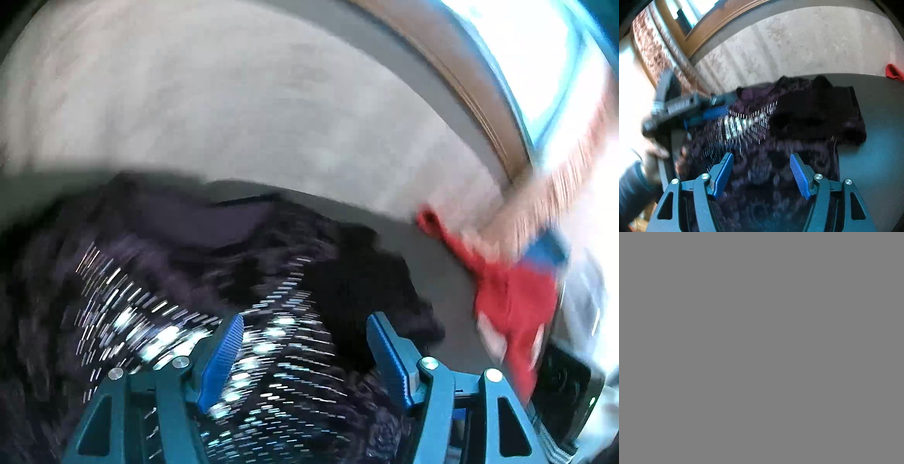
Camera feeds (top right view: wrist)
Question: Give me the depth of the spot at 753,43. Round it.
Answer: Along the camera's viewing axis, the spot at 753,43 is 34 cm out.

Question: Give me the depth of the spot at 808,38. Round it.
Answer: Along the camera's viewing axis, the spot at 808,38 is 26 cm out.

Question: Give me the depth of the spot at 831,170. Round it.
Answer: Along the camera's viewing axis, the spot at 831,170 is 12 cm out.

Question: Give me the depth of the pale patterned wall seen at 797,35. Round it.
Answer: Along the camera's viewing axis, the pale patterned wall seen at 797,35 is 27 cm out.

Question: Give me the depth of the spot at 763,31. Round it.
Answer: Along the camera's viewing axis, the spot at 763,31 is 29 cm out.

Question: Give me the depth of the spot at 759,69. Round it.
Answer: Along the camera's viewing axis, the spot at 759,69 is 42 cm out.

